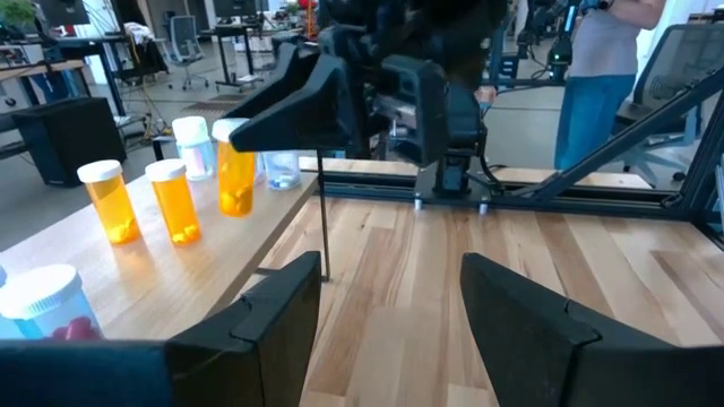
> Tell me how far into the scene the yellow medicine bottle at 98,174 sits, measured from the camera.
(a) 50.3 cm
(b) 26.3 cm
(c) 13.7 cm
b
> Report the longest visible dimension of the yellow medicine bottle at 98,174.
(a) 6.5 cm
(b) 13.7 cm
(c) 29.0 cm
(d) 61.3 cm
a
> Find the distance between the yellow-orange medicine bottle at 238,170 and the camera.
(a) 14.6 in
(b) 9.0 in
b
